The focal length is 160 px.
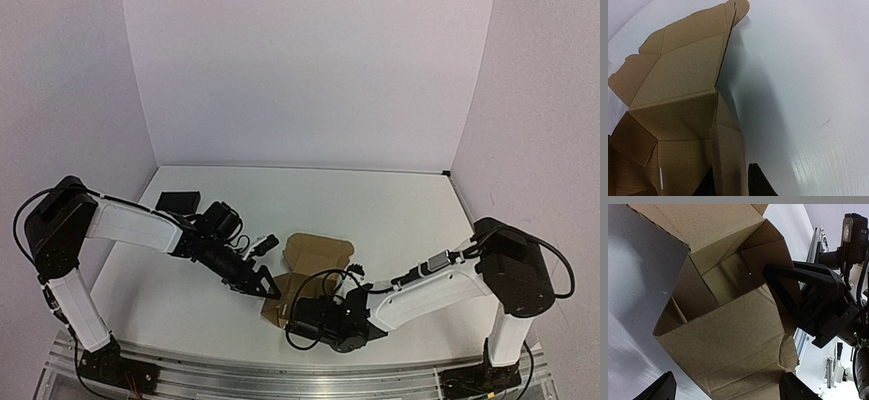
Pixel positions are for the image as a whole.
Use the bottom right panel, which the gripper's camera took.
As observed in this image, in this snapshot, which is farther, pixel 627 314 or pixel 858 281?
pixel 858 281

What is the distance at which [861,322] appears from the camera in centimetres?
14.5

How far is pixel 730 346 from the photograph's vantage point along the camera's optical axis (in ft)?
0.273

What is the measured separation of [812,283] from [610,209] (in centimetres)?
19.5

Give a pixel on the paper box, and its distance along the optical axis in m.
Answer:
(732, 337), 0.082 m

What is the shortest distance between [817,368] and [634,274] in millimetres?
597

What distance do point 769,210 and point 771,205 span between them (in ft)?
0.074

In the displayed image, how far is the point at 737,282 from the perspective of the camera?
6.98 inches

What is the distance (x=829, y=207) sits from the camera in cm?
45.2

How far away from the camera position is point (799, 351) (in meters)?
0.315

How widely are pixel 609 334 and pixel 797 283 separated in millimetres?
184

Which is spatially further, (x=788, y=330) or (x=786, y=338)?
(x=788, y=330)

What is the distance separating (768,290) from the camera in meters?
0.077

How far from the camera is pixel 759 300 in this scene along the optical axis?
78 millimetres

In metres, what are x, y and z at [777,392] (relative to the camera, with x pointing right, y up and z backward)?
(0.031, -0.069, -0.103)

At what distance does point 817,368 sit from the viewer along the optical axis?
485 mm

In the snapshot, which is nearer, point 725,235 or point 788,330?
point 725,235

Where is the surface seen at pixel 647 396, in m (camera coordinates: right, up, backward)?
(-0.045, -0.048, -0.059)
